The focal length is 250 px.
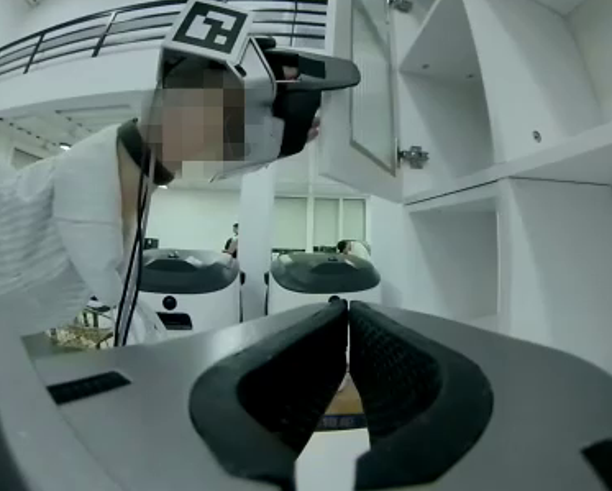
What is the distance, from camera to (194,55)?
0.507 ft

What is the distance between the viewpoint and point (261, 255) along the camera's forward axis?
1.833 meters

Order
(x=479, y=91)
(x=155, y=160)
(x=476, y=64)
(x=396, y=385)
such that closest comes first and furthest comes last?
(x=396, y=385), (x=155, y=160), (x=476, y=64), (x=479, y=91)

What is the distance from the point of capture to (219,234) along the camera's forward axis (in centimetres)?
561.8

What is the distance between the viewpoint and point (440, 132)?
17.57 inches

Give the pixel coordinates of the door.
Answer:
[361, 64]

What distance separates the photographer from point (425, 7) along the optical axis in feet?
1.378

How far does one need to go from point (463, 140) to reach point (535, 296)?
1.325ft

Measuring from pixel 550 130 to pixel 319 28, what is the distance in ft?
8.803

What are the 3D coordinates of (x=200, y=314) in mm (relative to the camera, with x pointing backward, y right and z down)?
(-979, -408, 275)

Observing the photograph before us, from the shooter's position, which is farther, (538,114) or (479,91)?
(479,91)

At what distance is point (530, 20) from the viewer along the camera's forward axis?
16.5 centimetres

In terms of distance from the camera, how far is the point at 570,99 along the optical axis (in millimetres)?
175

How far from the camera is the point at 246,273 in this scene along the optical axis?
155.5 cm

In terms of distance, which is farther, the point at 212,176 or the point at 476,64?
the point at 476,64

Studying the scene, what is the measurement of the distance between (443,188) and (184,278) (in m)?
0.938

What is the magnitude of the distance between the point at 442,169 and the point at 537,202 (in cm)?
29.8

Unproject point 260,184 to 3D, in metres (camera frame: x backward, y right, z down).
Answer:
(-1.805, -0.347, -0.437)
